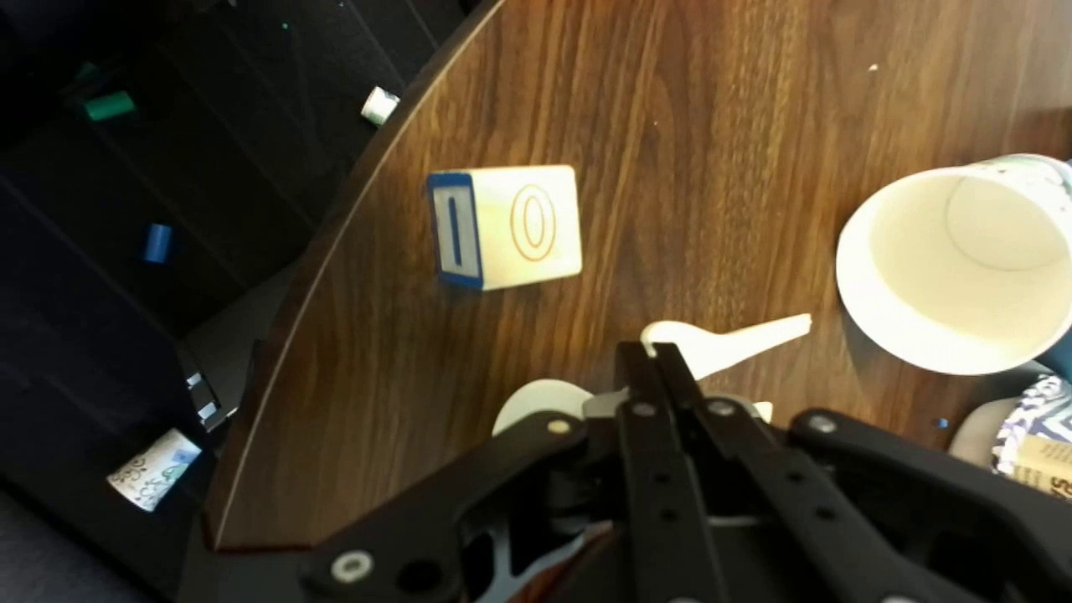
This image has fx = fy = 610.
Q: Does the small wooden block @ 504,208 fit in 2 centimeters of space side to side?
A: Nope
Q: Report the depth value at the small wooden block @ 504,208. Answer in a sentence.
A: Looking through the camera, the small wooden block @ 504,208 is about 6.2 inches away.
